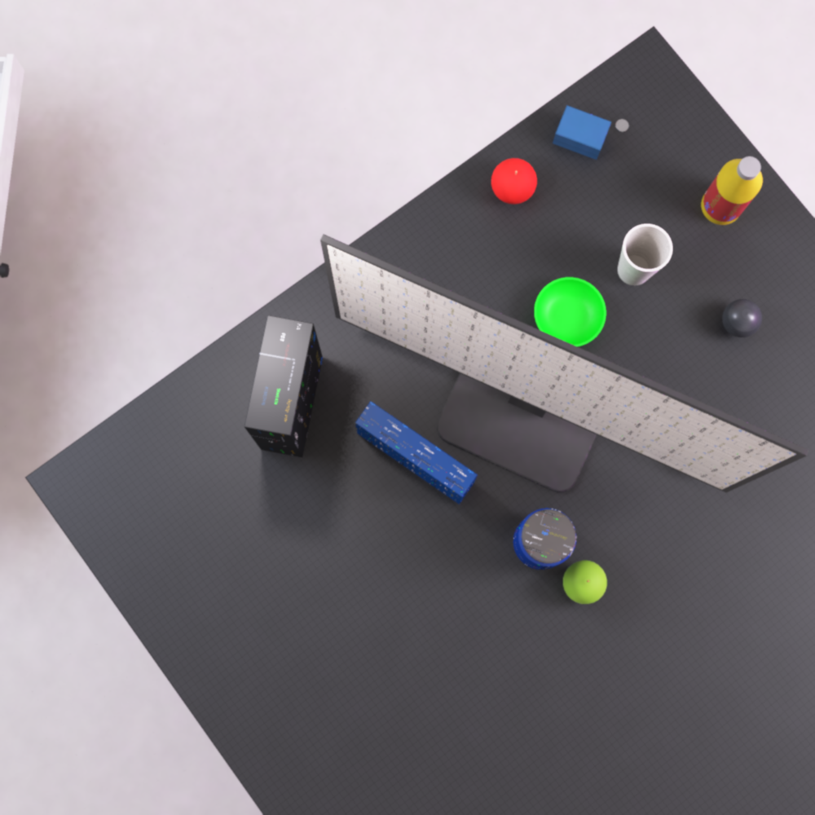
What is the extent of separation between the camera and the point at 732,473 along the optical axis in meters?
1.691

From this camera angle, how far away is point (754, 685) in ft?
6.177

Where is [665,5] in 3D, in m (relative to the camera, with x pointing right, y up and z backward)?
(0.570, 0.889, -2.925)

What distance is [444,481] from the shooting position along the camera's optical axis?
1.831 meters

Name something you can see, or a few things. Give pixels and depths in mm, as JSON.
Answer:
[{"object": "bottle", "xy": [732, 191], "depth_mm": 1880}, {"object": "monitor", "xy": [542, 386], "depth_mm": 1702}]

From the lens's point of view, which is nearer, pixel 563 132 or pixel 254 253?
pixel 563 132

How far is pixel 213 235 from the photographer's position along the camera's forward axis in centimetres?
282.8

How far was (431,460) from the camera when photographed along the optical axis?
183.6 cm

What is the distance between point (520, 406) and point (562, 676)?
39.2 centimetres

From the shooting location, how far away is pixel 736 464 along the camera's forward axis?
163.6cm

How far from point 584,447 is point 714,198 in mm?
411

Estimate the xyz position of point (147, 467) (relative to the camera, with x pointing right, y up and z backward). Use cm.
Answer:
(-38.0, -8.8, -193.3)

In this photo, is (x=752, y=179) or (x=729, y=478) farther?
(x=752, y=179)

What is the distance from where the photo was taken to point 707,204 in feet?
6.476

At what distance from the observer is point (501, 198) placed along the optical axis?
1972 mm

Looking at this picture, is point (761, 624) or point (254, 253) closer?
point (761, 624)

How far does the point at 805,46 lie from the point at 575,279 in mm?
1291

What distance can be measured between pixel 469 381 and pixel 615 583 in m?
0.362
